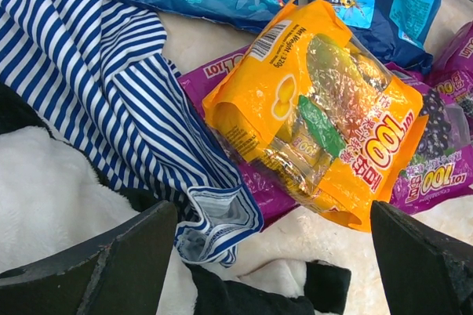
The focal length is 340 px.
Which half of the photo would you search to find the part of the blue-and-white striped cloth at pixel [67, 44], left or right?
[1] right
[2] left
[2] left
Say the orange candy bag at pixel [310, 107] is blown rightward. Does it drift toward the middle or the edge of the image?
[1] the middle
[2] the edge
[2] the edge
